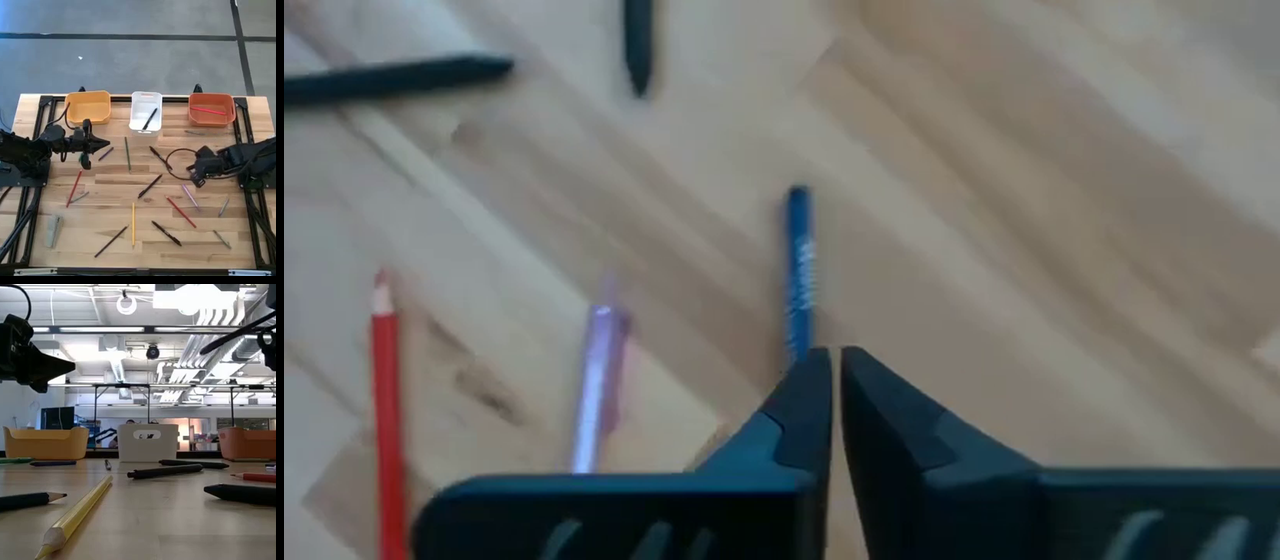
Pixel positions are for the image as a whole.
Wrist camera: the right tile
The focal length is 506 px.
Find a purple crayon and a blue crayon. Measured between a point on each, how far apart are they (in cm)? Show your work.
Purple crayon: pixel (599, 366), depth ≈ 17.9 cm
Blue crayon: pixel (798, 271), depth ≈ 17.2 cm
Difference across the image ≈ 7.8 cm
Depth difference = 17.9 - 17.2 = 0.7 cm
Straight-line distance = √(difference across the image² + depth difference²) = √(7.8² + 0.7²) = 7.8 cm
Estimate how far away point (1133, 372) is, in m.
0.164
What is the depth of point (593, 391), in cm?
17.9
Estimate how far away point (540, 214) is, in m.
0.182
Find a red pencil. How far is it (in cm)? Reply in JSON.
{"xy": [386, 391], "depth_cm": 18.5}
